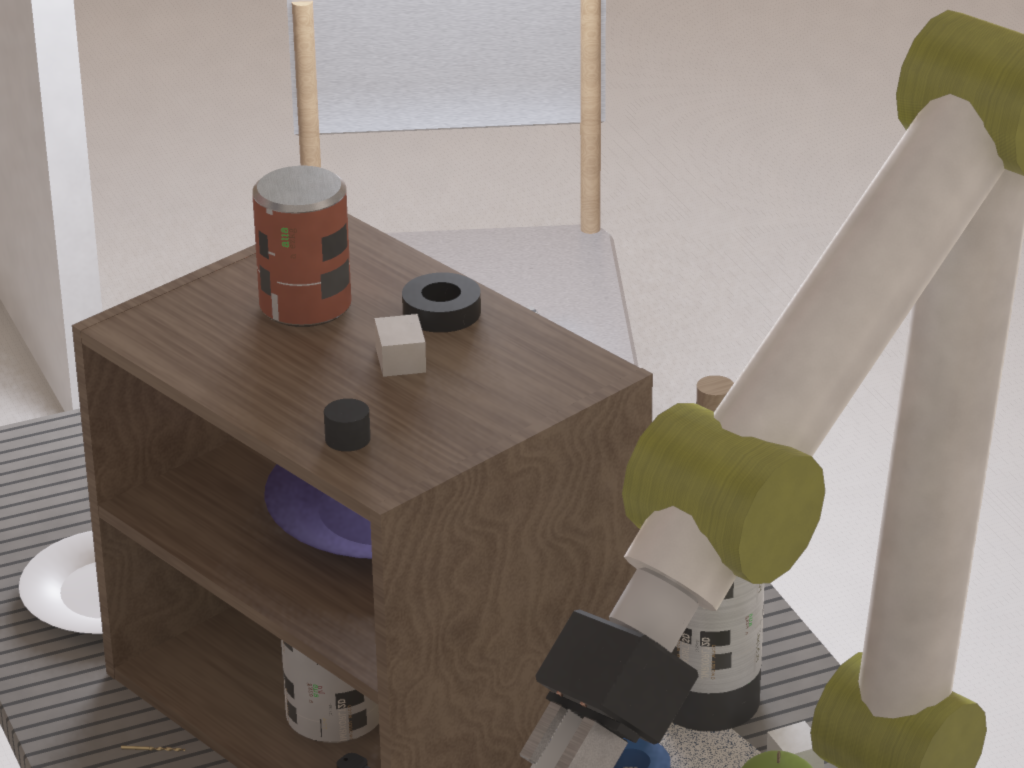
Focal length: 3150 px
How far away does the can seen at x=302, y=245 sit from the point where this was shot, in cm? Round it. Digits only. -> 246
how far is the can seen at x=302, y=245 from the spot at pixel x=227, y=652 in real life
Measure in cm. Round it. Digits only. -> 42
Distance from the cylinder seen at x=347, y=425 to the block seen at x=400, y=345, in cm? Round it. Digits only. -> 11
